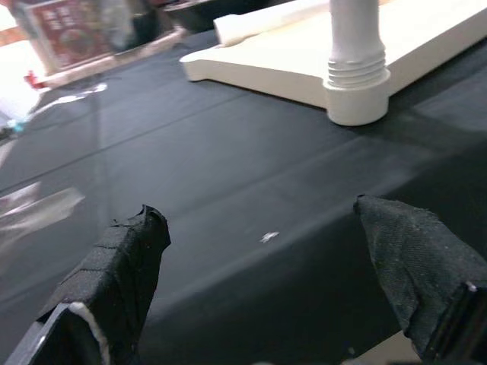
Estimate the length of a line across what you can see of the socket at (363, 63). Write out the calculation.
Real size ~ 4.3 cm
Edge pixels: (328, 63), (385, 63)
Size in the image = 385 - 328 = 57 px
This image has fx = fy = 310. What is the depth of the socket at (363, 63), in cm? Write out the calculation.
Distance from the camera = focal length * real size / size in the image = 310 * 4.3 / 57 = 23.4 cm
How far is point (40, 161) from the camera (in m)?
0.389
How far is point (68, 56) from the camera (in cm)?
104.7
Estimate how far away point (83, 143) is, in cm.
40.6
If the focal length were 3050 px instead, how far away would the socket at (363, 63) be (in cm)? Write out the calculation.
Distance from the camera = focal length * real size / size in the image = 3050 * 4.3 / 57 = 230.1 cm
